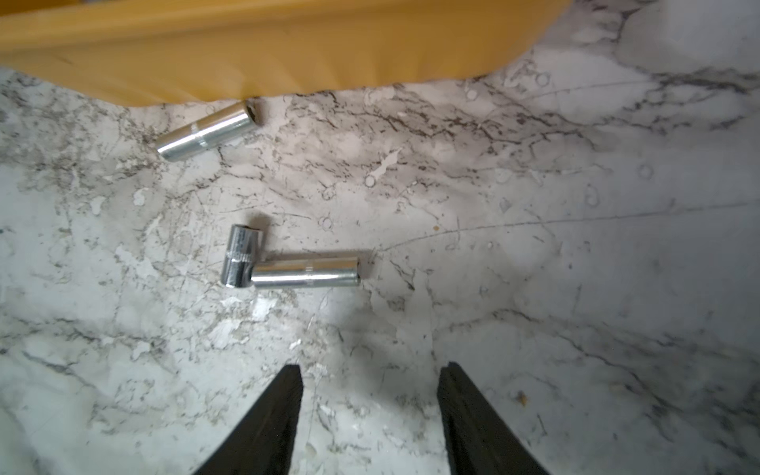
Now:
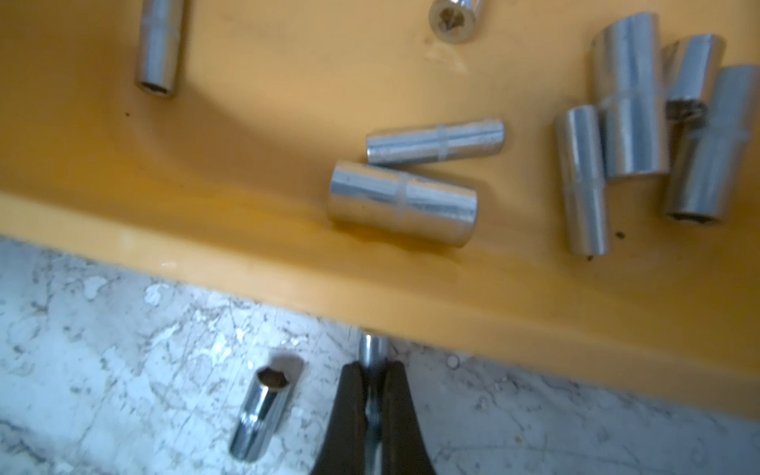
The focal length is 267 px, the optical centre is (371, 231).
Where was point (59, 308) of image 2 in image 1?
[78, 228]
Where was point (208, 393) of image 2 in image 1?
[193, 259]
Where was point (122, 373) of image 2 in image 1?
[131, 262]
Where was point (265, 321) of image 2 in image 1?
[222, 192]
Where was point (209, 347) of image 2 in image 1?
[187, 224]
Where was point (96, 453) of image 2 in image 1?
[127, 324]
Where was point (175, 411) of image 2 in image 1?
[173, 279]
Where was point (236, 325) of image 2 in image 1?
[202, 202]
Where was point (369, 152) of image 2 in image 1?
moved
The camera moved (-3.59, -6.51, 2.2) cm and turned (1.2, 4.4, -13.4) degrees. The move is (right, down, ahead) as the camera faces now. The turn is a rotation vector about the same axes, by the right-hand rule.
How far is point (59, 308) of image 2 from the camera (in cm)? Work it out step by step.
In image 1: (78, 228)
Lens distortion: small
Corrected for the turn = (78, 228) rotated by (-1.2, -4.4, 13.4) degrees = (39, 157)
Shift in y = 157 - 308 = -151 px
Pixels from centre = 157 - 231 = -74 px
Depth = (focal length × move down - pixels from centre × move ahead) / shift = (267 × (-6.51) - (-74) × 2.2) / (-151) = (-1738.17 - (-162.8)) / (-151) = -1575.37 / (-151) = 10.4 cm
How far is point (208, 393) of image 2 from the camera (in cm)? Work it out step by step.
In image 1: (193, 259)
Lens distortion: small, but non-square pixels can throw off triangulation
Depth ≈ 10.3 cm
